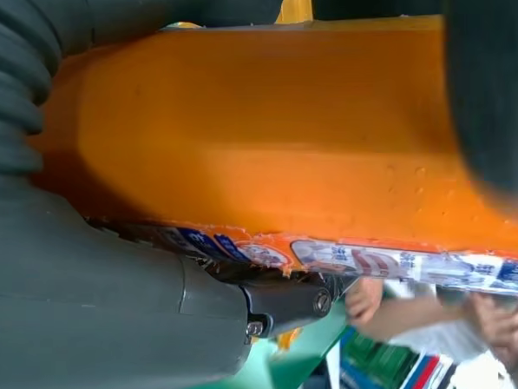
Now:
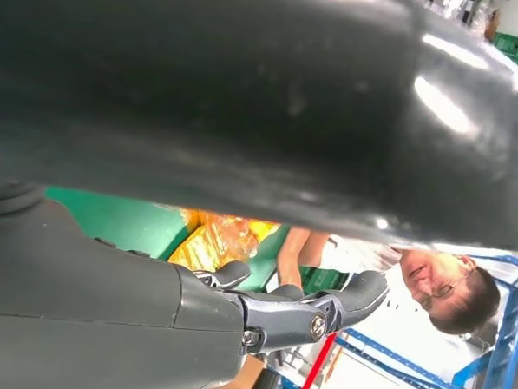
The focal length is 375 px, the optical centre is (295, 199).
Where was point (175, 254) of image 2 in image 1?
hidden
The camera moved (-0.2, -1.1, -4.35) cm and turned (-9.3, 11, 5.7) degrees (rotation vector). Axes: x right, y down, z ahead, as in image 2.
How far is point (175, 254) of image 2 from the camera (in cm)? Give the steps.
In image 1: hidden, so can't triangulate
Depth by eye ≈ 49.9 cm
